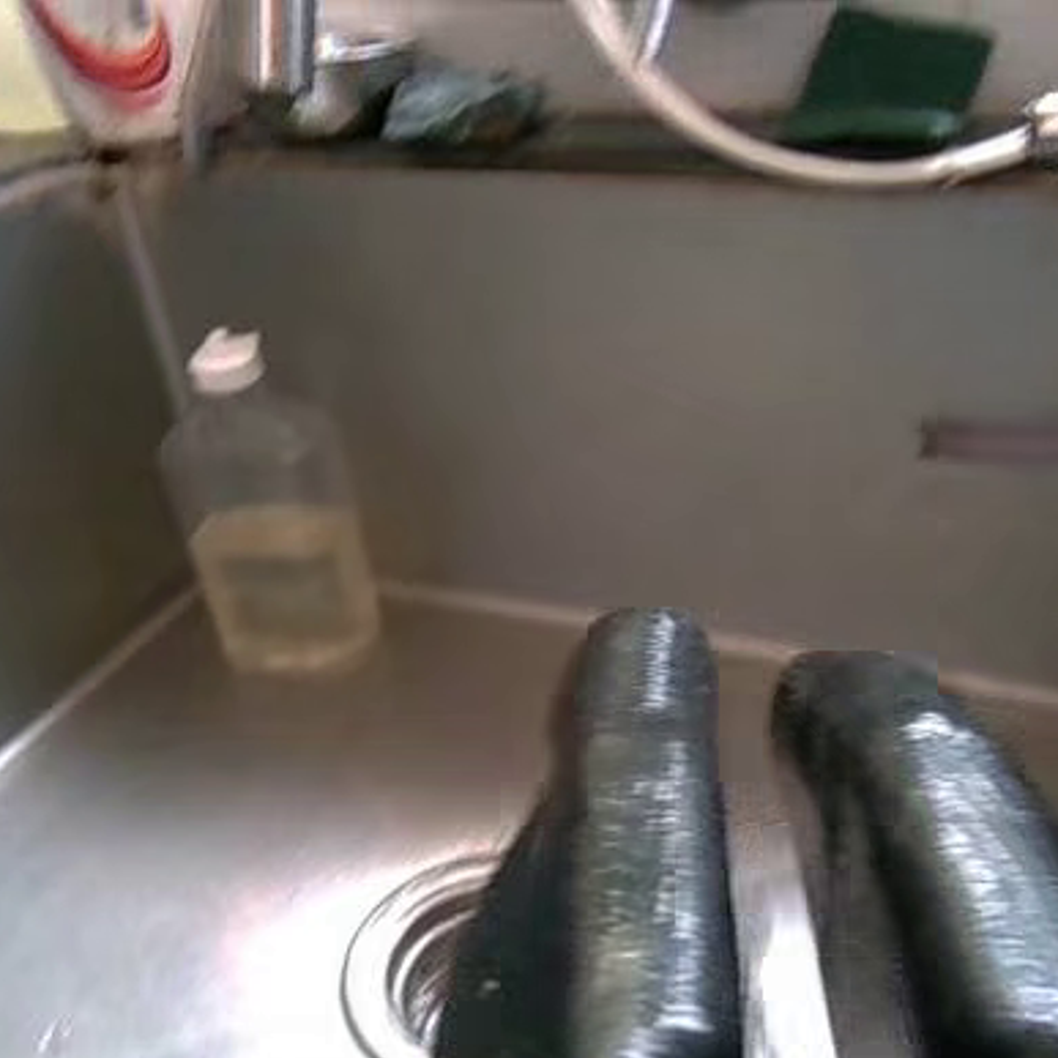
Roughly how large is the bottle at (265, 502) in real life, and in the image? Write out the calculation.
Real size: about 15.8 cm
Endpoints: (212, 334), (319, 670)
Apparent size = sqrt((319 - 212)^2 + (670 - 334)^2) = 353 px
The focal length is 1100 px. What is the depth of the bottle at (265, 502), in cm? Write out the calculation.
Depth = focal length * real size / apparent size = 1100 * 15.8 / 353 = 49.2 cm
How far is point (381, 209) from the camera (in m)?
0.448
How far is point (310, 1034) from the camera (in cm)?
37.6
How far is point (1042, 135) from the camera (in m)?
0.271
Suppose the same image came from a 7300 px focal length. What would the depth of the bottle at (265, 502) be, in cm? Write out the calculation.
Depth = focal length * real size / apparent size = 7300 * 15.8 / 353 = 326.7 cm
